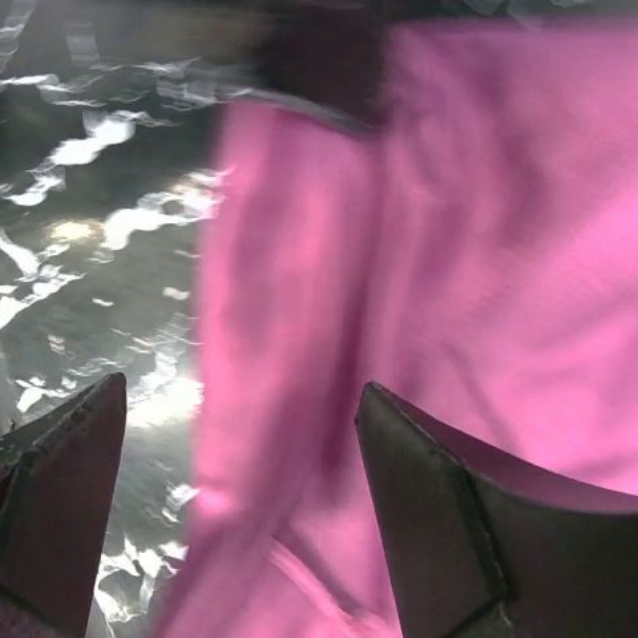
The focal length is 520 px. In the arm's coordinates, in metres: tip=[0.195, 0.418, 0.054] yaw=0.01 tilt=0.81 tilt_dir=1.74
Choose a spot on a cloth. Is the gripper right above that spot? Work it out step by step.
Cloth: pixel (463, 258)
Going straight down, the gripper lands at: (254, 371)
Error right in the picture ≈ 0.070 m
Error up in the picture ≈ 0.038 m
Picture right, in the arm's axes = (cos(yaw), sin(yaw)) = (cos(0.01), sin(0.01)) = (1.000, 0.010)
Picture up, in the arm's axes = (-sin(yaw), cos(yaw)) = (-0.010, 1.000)
Move = error right × picture right + error up × picture up = 0.070 × (1.000, 0.010) + 0.038 × (-0.010, 1.000) = (0.070, 0.039) m
New position = tip + move = (0.195, 0.418) + (0.070, 0.039) = (0.265, 0.457) m
Distance to move = √(0.070² + 0.039²) = 0.080 m
Lined up (within 0.02 m)? 0.080 ≥ 0.02, so no
